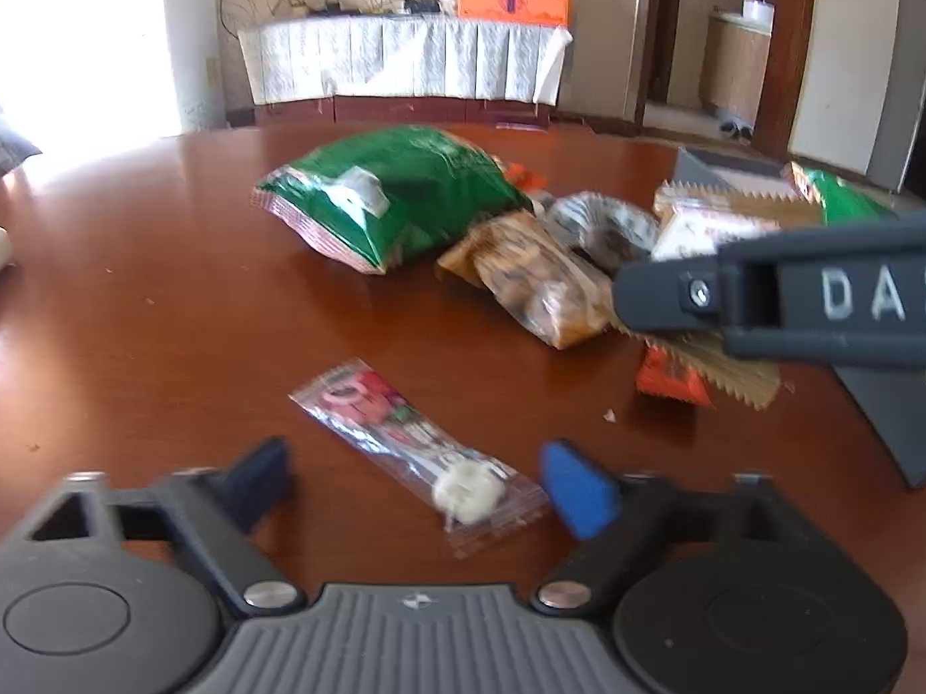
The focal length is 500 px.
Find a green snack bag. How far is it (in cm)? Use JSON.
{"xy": [377, 199], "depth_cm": 21.8}
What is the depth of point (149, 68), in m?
1.482
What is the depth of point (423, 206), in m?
0.245
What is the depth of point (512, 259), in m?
0.211
